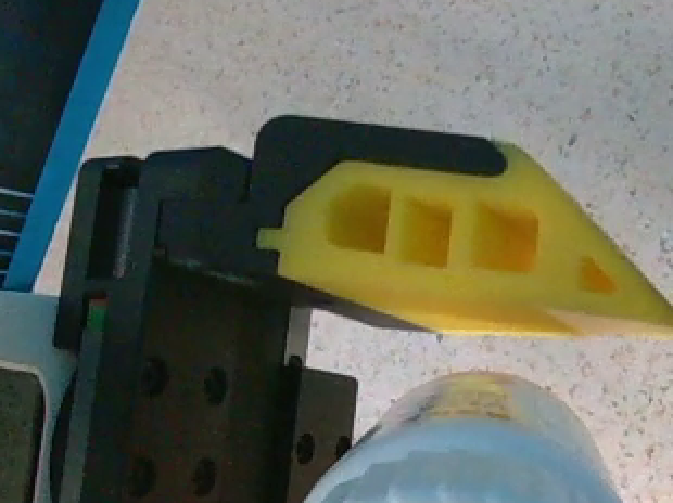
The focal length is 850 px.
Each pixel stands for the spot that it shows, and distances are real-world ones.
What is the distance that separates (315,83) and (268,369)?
33.5cm

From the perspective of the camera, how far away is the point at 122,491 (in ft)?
0.43

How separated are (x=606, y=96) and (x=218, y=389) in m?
0.24

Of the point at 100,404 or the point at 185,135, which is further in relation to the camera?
the point at 185,135

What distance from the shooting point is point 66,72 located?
72.0cm

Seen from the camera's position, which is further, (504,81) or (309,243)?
(504,81)

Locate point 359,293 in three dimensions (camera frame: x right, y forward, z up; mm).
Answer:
(4, 131, -7)

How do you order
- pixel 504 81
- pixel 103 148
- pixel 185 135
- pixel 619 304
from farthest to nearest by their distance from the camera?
pixel 103 148 → pixel 185 135 → pixel 504 81 → pixel 619 304

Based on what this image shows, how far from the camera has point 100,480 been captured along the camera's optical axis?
0.13m

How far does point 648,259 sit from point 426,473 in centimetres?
26.3

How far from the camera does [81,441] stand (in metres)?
0.14

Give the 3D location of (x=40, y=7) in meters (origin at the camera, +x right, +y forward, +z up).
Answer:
(-0.218, 0.687, 0.180)

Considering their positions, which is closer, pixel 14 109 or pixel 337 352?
pixel 337 352

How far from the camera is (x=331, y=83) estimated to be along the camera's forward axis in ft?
1.54

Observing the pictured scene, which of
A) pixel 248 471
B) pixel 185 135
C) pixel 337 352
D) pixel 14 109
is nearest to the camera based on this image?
pixel 248 471

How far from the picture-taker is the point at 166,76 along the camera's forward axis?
0.60 metres

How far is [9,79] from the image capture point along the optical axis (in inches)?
27.53

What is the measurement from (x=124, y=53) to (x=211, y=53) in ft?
0.37

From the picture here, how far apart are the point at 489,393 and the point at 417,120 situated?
0.32 meters

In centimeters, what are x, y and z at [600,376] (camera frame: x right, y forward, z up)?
(10.3, 31.9, -4.8)

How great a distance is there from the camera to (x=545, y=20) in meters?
0.37

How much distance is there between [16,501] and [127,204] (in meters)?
0.06

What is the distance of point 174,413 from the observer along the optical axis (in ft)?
0.47
